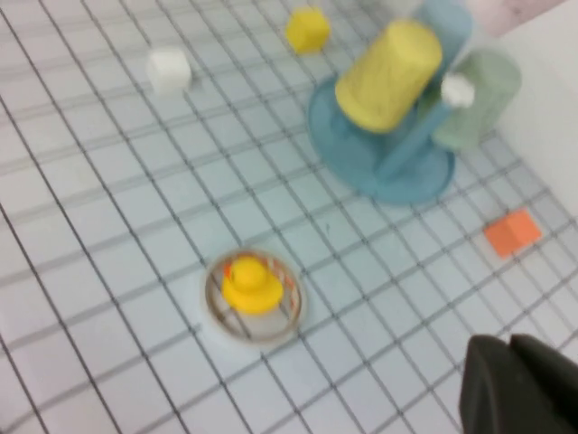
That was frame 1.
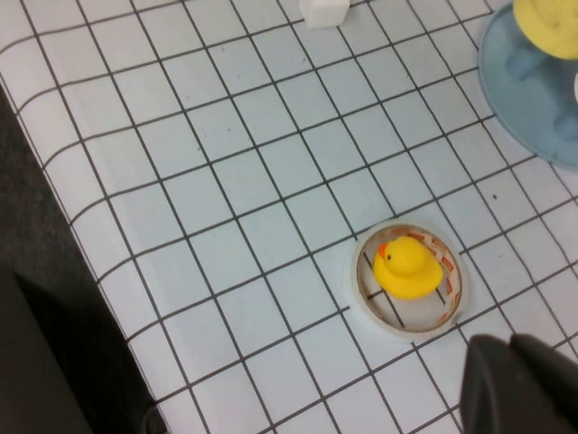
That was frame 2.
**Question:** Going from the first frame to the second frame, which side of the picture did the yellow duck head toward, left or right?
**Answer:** right

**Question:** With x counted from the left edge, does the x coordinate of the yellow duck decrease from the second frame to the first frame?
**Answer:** yes

